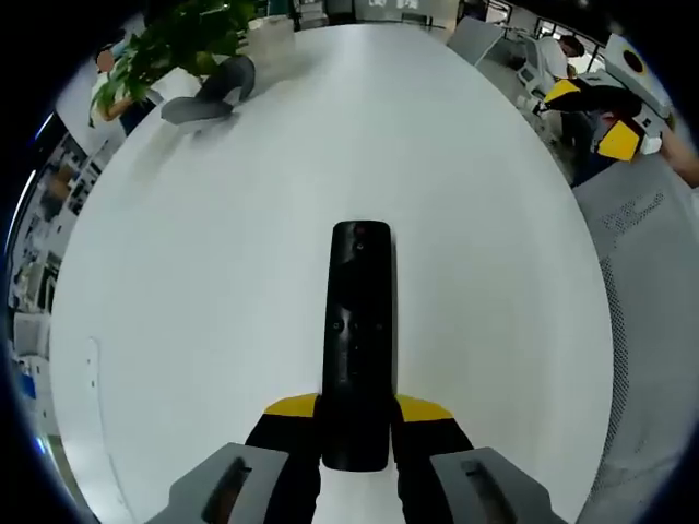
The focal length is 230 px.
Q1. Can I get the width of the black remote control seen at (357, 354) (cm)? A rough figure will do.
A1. 4 centimeters.

